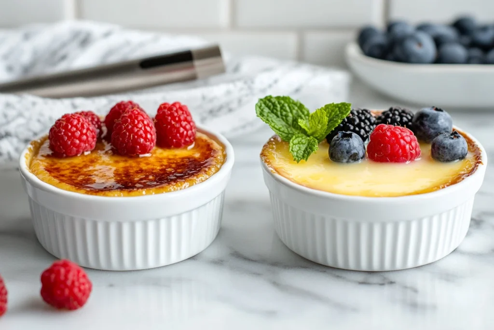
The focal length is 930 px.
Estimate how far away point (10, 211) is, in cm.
40.3
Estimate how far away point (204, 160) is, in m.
0.38
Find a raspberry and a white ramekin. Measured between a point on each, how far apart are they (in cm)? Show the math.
Raspberry: pixel (392, 144), depth: about 36.5 cm
White ramekin: pixel (373, 224), depth: about 34.7 cm
Difference in the image plane: about 3.2 cm
Depth difference = 36.5 - 34.7 = 1.8 cm
Distance = sqrt(difference in the image plane^2 + depth difference^2) = sqrt(3.2^2 + 1.8^2) = 3.7 cm
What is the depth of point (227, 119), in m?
0.47
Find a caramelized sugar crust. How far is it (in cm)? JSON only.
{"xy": [128, 168], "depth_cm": 37.2}
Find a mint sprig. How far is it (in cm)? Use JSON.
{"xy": [300, 122], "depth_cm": 38.0}
